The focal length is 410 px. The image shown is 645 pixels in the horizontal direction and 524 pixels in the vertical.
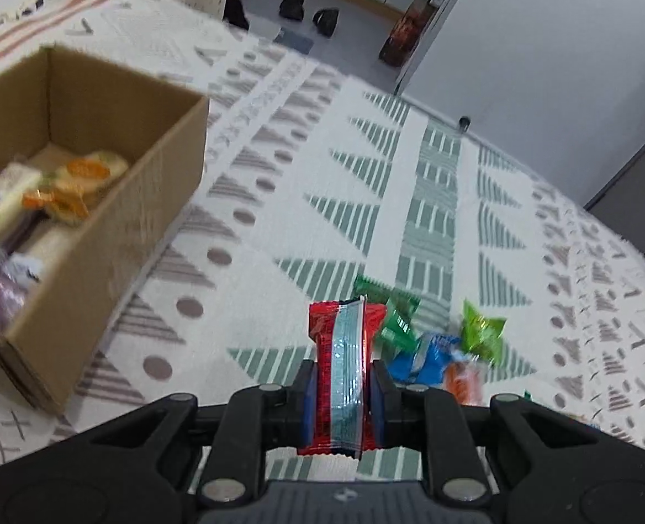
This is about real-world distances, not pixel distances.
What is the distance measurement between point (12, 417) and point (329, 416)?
18.6 centimetres

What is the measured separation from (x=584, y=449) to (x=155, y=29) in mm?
620

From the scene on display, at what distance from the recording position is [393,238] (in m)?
0.378

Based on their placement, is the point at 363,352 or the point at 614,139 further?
the point at 614,139

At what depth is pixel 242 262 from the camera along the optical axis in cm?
29.5

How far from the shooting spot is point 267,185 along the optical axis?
355mm

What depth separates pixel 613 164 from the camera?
132.2cm

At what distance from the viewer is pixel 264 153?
381mm

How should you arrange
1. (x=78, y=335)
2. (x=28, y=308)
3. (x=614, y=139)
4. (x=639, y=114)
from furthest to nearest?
(x=614, y=139) > (x=639, y=114) > (x=78, y=335) > (x=28, y=308)

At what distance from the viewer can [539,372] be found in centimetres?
33.6

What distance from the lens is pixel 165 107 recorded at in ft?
0.827

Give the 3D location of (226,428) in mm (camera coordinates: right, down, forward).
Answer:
(-20, 35, 79)

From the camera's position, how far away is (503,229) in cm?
45.2

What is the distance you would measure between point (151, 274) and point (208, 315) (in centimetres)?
4.9

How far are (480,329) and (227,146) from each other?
0.279 meters

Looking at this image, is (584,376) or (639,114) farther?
(639,114)

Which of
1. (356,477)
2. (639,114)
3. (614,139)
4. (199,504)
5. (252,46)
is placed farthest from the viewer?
(614,139)

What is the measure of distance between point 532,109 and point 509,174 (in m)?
1.027

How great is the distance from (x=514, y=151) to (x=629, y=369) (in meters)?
1.288

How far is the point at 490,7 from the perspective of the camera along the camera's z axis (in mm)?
1106

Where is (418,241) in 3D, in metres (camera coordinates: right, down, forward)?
(0.092, -0.020, 0.387)

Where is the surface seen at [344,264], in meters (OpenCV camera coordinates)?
(0.018, 0.002, 0.335)
